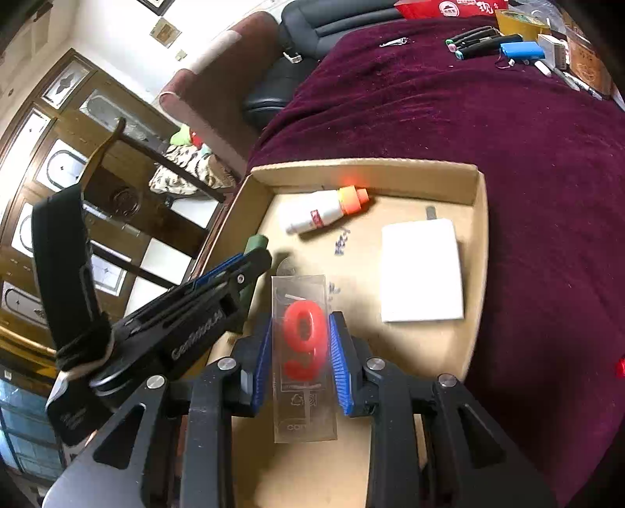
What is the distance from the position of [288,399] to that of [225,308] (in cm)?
5.1

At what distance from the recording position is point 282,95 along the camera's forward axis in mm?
958

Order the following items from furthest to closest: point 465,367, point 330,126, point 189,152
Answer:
point 189,152
point 330,126
point 465,367

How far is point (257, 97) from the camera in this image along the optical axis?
1.001 meters

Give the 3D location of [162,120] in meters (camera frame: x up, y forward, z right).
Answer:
(1.709, 2.318, -1.729)

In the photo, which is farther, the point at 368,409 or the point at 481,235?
the point at 481,235

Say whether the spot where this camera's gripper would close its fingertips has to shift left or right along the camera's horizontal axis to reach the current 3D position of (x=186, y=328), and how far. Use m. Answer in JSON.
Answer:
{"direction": "left", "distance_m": 0.047}

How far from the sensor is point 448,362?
0.351ft

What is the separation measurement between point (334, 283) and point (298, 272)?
0.035 metres

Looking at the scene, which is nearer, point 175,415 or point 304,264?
point 175,415

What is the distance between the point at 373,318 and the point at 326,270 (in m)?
0.051

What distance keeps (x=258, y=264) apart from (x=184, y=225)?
68.3cm

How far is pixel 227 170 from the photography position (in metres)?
1.375

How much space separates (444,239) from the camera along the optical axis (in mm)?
116

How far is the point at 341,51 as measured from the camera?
321 millimetres

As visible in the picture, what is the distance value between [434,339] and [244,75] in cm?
139.9

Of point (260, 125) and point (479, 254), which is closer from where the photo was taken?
point (479, 254)

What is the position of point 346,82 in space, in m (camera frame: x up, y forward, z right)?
(0.233, 0.257, 0.062)

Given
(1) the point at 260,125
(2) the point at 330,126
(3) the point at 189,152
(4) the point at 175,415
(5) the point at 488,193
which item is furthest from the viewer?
(3) the point at 189,152

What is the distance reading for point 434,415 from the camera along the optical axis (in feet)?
0.177

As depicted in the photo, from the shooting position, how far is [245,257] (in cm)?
16.3

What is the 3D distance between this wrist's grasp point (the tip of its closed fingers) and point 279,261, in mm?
86

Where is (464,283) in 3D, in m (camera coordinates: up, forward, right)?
(-0.016, 0.118, 0.098)

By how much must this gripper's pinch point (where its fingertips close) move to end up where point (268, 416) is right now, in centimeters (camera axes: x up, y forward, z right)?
(-8.6, 2.4, -2.5)

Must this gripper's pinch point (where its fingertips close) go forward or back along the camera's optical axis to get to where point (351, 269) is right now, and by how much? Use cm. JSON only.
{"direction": "forward", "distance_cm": 3.8}

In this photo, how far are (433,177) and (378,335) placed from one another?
10.6 centimetres

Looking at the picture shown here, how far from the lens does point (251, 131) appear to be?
1174 mm
